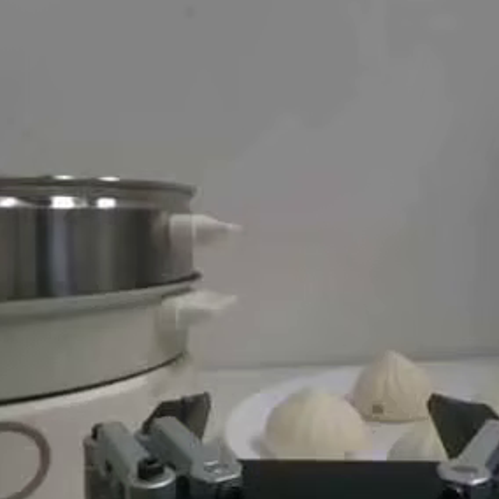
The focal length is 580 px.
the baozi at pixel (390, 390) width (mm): 76
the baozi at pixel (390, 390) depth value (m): 0.556
